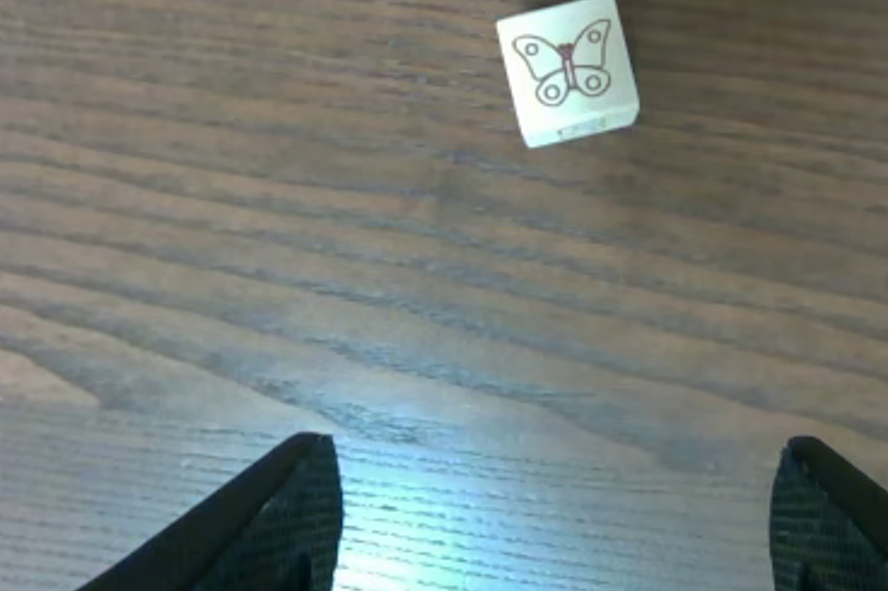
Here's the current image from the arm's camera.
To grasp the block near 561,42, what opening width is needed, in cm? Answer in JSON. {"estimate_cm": 3.0}
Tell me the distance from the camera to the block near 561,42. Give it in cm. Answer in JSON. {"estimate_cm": 19.4}
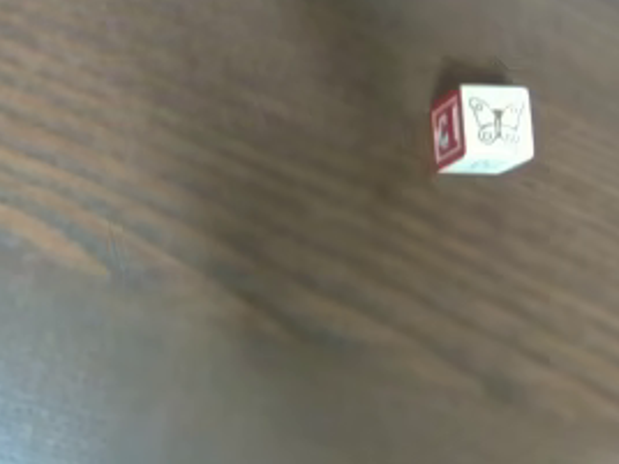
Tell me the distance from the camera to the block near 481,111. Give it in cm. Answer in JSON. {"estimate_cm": 30.0}
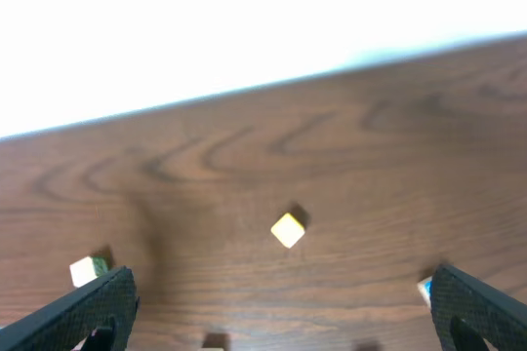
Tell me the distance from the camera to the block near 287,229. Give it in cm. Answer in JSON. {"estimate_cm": 39.7}
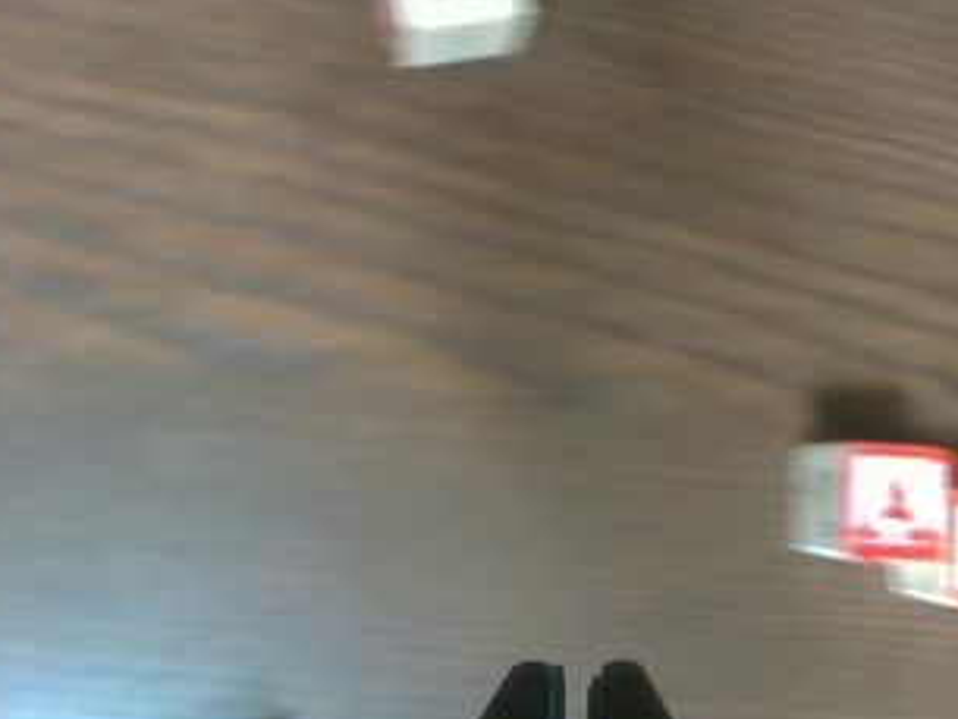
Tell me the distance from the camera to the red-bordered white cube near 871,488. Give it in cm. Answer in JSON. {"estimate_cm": 26.2}
